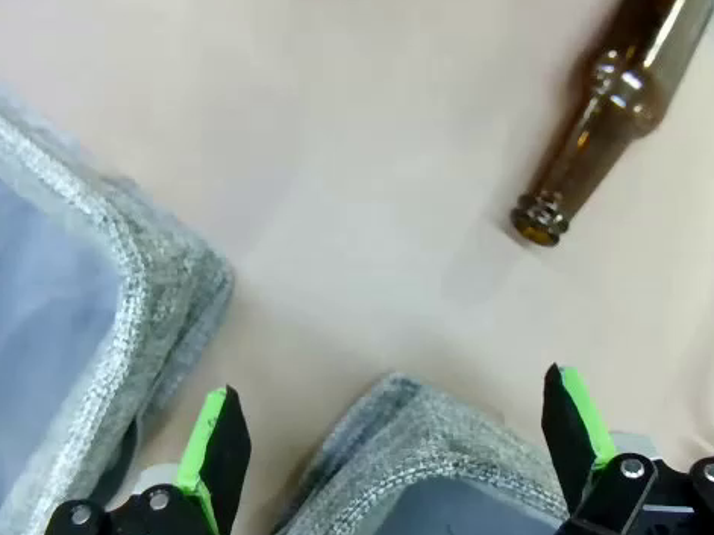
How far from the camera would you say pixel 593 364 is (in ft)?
0.65

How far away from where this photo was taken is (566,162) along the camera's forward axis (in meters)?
0.20

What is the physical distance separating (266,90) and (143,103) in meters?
0.05

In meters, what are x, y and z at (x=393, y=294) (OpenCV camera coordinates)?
(0.013, 0.010, 0.204)

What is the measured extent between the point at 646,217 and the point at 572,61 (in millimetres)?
74

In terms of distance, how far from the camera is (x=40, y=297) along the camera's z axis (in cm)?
19.9

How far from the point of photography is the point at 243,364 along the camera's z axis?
20.2 centimetres

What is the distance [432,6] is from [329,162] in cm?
8.4

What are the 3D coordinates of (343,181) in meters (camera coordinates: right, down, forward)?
(-0.005, -0.033, 0.210)

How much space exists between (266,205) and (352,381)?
0.07 m

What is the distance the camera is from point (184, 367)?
197mm

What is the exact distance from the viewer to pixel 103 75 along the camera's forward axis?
21.2 cm

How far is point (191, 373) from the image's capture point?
0.20 meters

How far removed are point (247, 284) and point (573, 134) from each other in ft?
0.46

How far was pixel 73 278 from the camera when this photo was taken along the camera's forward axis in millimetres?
200

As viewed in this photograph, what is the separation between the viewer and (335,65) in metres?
0.21

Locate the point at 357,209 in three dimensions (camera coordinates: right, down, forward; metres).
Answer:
(0.000, -0.022, 0.208)

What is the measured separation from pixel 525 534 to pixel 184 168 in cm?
20.0
